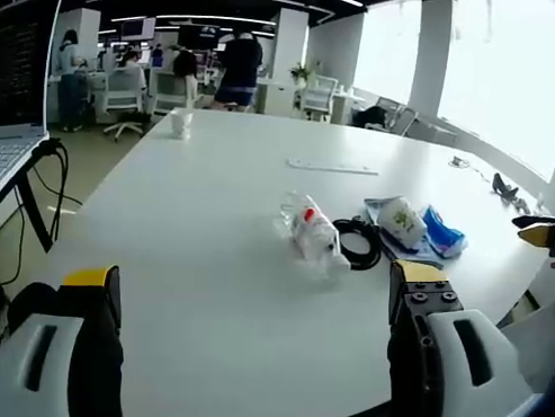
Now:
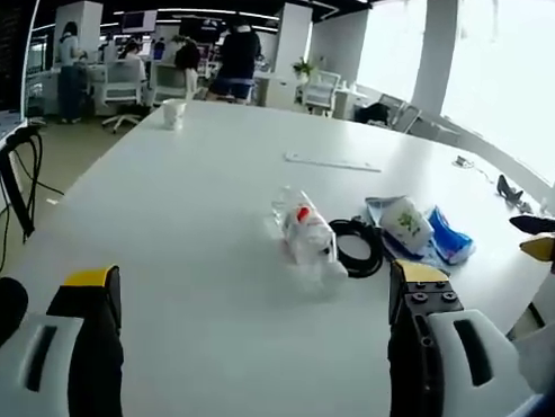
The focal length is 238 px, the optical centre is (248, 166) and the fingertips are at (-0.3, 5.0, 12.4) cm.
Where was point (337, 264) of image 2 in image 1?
[340, 257]
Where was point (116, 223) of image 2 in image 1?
[135, 230]
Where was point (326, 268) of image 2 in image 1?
[331, 261]
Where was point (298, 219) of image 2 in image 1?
[306, 219]
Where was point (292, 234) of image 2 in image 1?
[300, 233]
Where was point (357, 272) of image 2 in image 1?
[358, 265]
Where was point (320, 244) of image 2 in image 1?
[325, 240]
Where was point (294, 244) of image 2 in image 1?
[302, 241]
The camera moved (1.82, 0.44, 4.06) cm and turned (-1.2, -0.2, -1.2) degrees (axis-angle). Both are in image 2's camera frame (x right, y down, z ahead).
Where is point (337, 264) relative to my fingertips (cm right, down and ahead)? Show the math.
Match in image 1: (340, 257)
Lens distortion: too large to triangulate
Depth ≈ 25.0 cm
Right of the camera ≈ 10.4 cm
Down from the camera ≈ 11.5 cm
Offset = (right, down, depth) − fingertips = (10.4, 11.5, 25.0) − (-0.3, 5.0, 12.4) = (10.7, 6.5, 12.6) cm
Between the fingers? no
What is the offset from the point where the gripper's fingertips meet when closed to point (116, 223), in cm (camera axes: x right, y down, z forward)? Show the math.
Match in image 1: (135, 230)
Lens distortion: too large to triangulate
Depth ≈ 30.8 cm
Right of the camera ≈ -19.6 cm
Down from the camera ≈ 8.5 cm
Offset = (right, down, depth) − fingertips = (-19.6, 8.5, 30.8) − (-0.3, 5.0, 12.4) = (-19.3, 3.5, 18.4) cm
Between the fingers? no
